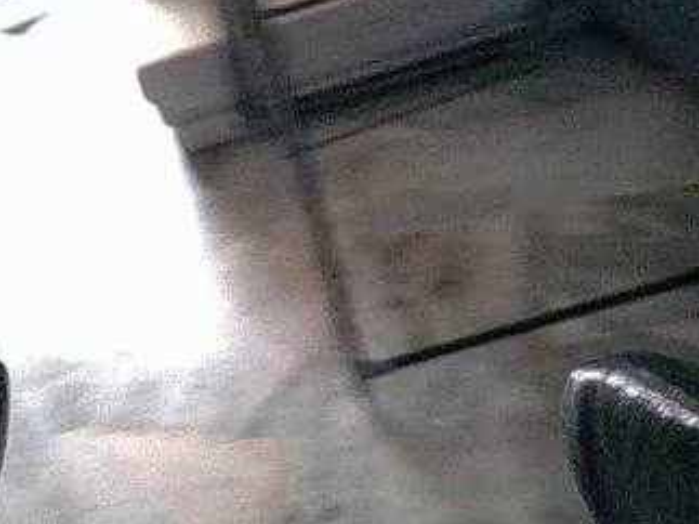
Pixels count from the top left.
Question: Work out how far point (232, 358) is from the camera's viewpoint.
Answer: 1173 mm

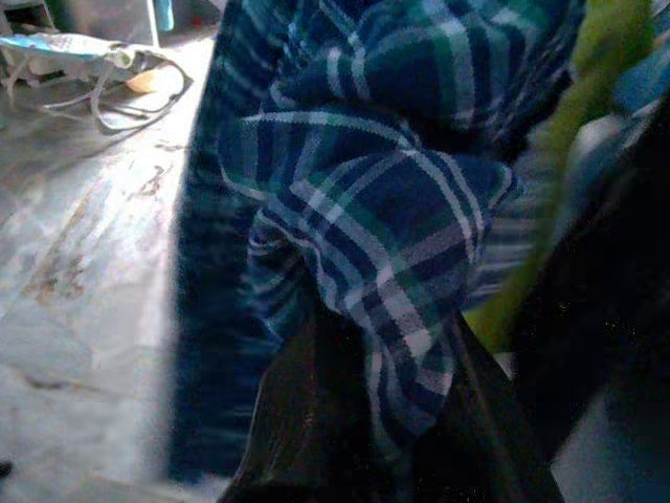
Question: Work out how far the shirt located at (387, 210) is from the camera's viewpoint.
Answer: 61 mm

